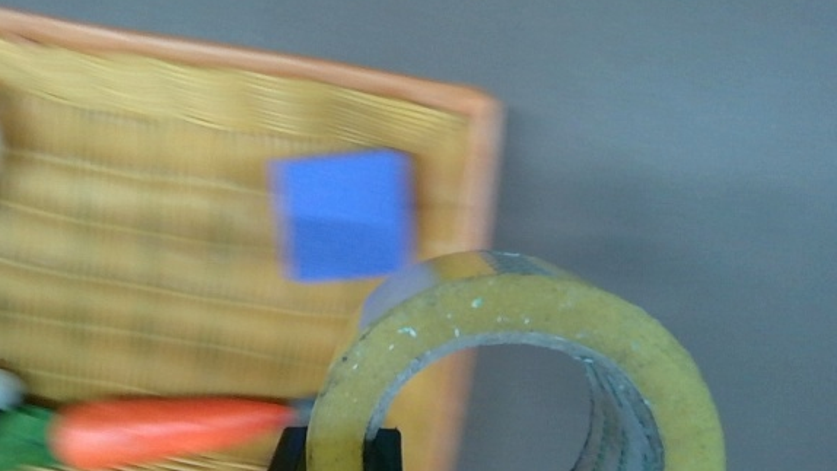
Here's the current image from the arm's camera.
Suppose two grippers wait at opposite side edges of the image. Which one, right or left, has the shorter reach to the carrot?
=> left
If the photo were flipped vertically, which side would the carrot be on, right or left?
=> left
